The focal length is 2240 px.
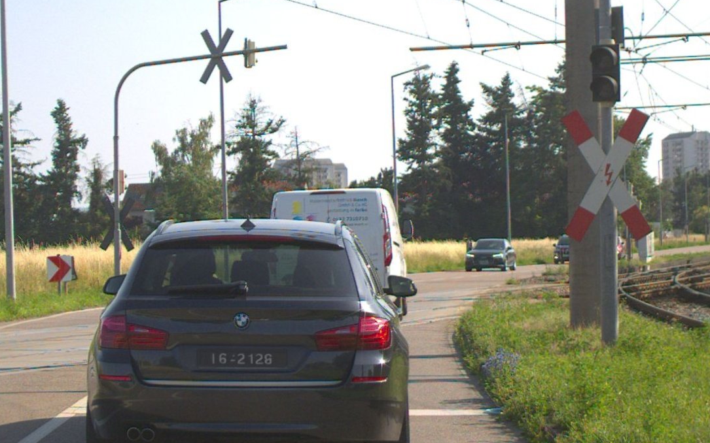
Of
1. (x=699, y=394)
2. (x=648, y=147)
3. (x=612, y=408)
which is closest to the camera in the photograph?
(x=612, y=408)

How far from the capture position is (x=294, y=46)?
5003cm

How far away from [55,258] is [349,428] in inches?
1482

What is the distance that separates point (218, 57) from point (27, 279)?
896 cm

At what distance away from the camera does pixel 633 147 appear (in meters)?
21.2

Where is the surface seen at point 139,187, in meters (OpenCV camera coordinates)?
(-4.96, -0.77, 51.34)

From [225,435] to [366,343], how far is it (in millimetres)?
893

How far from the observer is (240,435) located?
11.8 meters

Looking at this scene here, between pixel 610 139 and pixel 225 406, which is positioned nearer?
pixel 225 406

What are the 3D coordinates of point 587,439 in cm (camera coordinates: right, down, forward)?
(136, 127, 1319)

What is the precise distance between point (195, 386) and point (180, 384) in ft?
0.28

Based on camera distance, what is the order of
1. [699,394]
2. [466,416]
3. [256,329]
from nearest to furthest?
[256,329] < [699,394] < [466,416]

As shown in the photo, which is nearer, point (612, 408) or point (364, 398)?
point (364, 398)

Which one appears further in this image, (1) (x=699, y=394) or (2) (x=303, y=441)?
(1) (x=699, y=394)

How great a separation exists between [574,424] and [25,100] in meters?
27.7

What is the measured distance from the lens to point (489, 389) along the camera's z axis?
64.2ft

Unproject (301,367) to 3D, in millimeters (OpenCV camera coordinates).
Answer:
(-279, 767, 11841)

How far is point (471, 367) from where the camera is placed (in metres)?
22.2

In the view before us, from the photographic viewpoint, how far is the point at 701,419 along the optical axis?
13784 millimetres

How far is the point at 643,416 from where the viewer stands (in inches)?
541

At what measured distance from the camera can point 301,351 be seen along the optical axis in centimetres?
1179

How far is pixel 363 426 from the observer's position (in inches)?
466

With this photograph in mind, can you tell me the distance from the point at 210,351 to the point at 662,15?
137ft
